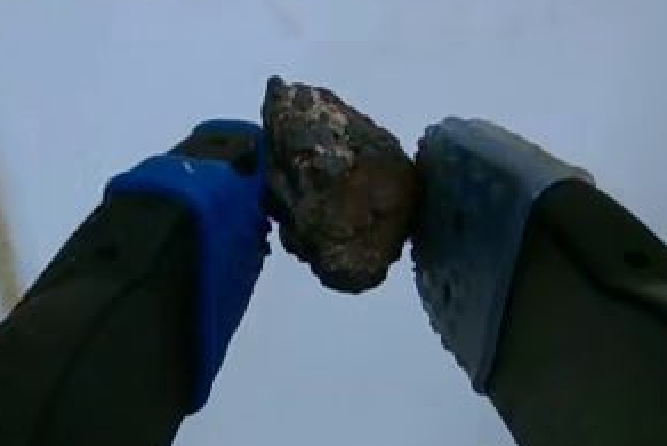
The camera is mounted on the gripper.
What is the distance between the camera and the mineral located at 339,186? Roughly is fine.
about 5 in

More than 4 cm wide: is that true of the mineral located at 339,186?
no

